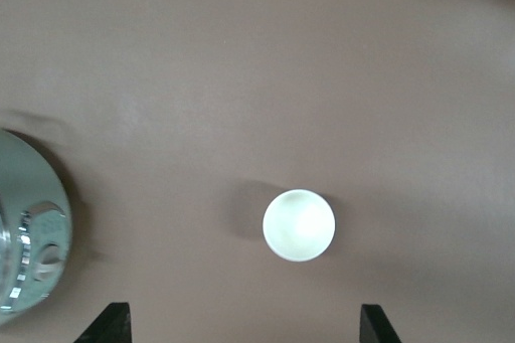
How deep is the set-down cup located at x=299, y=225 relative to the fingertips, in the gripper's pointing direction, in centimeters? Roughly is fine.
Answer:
Approximately 28cm.
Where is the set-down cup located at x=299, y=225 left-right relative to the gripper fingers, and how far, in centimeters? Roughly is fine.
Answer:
Should be 4cm to the right.
